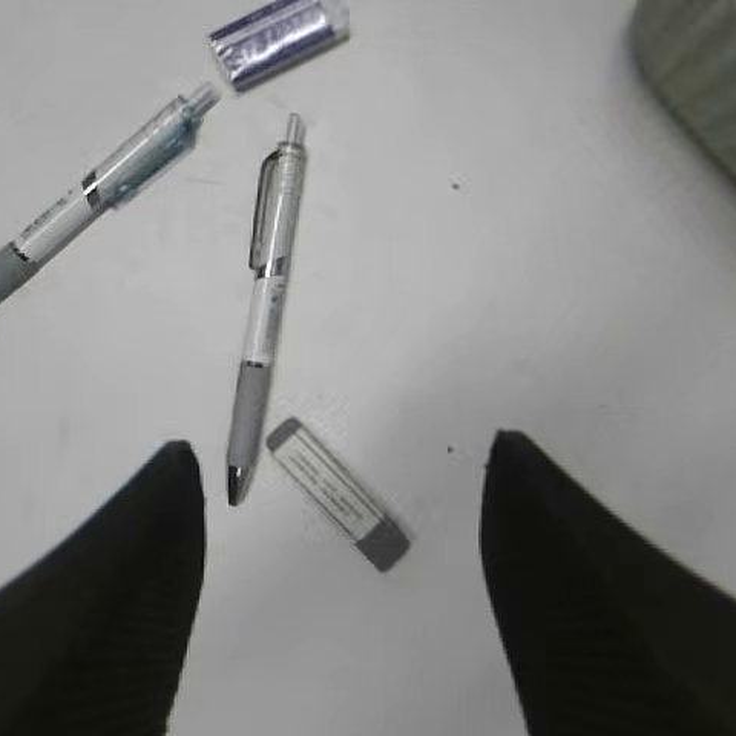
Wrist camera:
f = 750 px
Would a 20 centimetres advance of the TCP along its approach vector fall short of the grey eraser at x=338, y=496? (Y/N)
N
If we only count the gripper's forward direction, how far is the white pen at x=259, y=305 from the fingertips?
15.4 centimetres
For this frame, decide whether the end effector is aligned with the white pen at x=259, y=305 to within 2 centimetres. (Y/N)
N
For this frame, decide whether the end effector is aligned with the grey eraser at x=338, y=496 to within 5 centimetres. (Y/N)
N
